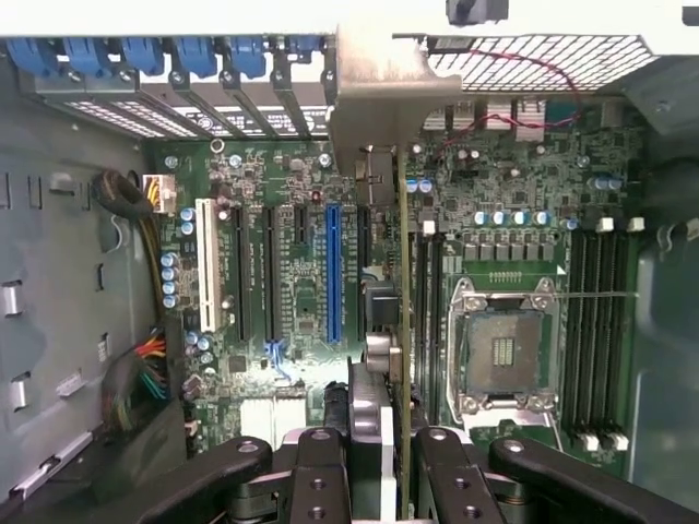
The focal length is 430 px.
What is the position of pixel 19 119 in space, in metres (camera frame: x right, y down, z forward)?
(-0.133, -0.060, 0.172)

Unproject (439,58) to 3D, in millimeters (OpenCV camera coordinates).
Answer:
(41, -93, 191)

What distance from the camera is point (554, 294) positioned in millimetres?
286

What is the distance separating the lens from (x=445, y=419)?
0.975 ft

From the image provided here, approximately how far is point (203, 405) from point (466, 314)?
192 millimetres

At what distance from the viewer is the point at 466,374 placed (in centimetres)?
29.5

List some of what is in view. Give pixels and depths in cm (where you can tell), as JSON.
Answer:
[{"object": "motherboard", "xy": [295, 186], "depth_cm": 28.2}, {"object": "empty processor socket", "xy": [502, 348], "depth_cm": 29.4}, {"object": "gpu", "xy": [403, 329]}]

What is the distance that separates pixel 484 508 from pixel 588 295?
0.251 m

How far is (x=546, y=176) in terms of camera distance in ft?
0.928

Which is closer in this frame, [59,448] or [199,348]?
[59,448]

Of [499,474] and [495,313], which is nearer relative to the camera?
[499,474]

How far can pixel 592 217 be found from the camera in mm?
279

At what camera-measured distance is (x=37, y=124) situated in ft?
0.597

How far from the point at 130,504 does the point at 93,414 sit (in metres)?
0.174

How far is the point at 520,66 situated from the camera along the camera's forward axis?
20.0 centimetres

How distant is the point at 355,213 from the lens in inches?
11.15

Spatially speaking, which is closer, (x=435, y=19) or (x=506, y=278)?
(x=435, y=19)

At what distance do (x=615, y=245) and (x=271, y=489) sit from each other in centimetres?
28.1
